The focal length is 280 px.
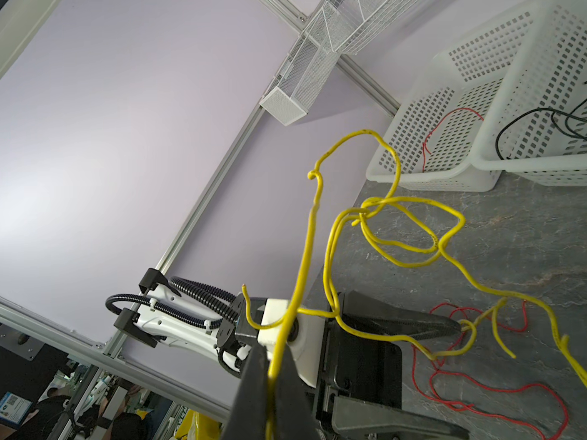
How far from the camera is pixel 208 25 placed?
0.739m

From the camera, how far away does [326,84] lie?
34.75 inches

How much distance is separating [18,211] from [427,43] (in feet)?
3.518

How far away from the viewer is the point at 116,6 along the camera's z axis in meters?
0.656

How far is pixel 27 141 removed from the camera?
1.990 feet

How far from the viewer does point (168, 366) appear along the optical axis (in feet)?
2.434

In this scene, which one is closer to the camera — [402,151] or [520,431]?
[520,431]

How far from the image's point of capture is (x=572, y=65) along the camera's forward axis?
0.455 m

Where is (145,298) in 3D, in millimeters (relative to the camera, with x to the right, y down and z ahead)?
(-241, 119, 444)

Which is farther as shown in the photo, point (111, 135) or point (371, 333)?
point (111, 135)

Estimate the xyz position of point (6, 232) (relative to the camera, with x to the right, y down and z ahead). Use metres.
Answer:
(-0.677, 0.029, 0.604)

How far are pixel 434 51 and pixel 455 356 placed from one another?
2.192 ft

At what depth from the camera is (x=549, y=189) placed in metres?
0.435

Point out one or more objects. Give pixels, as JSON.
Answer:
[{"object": "loose red cable", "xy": [513, 395]}]

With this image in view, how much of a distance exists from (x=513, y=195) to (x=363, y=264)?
31.4 cm

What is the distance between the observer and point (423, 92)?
2.260 feet

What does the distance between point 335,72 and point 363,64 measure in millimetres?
89

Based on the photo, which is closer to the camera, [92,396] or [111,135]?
[111,135]
